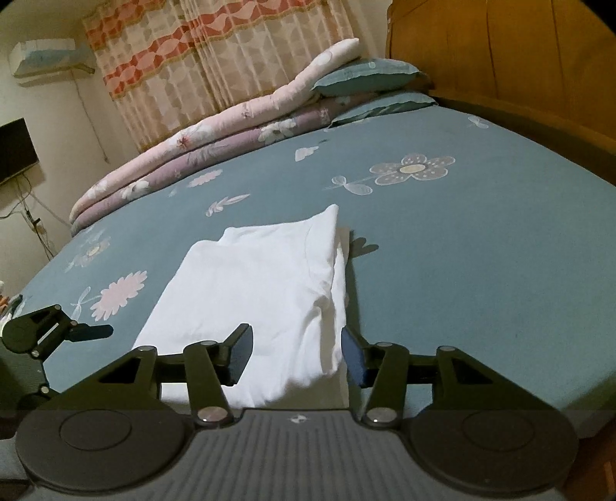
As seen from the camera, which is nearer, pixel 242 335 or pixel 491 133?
pixel 242 335

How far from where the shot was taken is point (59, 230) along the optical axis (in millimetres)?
1667

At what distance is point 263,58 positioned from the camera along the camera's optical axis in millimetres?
1989

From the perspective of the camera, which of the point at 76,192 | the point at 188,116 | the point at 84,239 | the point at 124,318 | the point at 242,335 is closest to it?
the point at 242,335

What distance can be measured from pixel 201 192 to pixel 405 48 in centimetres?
116.5

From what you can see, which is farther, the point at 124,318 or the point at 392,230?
the point at 124,318

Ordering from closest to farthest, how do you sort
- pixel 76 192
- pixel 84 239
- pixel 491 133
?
pixel 491 133
pixel 84 239
pixel 76 192

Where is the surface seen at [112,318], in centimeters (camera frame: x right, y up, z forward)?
(-29.8, -8.7, 38.7)

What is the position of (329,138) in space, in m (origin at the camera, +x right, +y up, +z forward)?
(0.097, 0.392, 0.831)

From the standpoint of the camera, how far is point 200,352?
0.09 m

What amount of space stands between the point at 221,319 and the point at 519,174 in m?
0.47

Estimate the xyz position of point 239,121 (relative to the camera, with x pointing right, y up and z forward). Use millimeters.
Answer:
(-241, 588, 1062)

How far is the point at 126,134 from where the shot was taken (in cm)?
238.6

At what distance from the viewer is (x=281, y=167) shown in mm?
716

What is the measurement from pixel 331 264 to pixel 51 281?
1.04 m

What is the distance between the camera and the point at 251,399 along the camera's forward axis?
17.3 centimetres

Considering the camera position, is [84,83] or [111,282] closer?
[111,282]

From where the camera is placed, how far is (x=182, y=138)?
112.8cm

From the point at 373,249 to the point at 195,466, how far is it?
11.67 inches

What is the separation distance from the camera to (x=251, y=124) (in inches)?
42.16

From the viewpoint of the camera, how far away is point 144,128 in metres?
2.37

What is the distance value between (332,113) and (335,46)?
0.29m

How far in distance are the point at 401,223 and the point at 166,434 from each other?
34.0cm
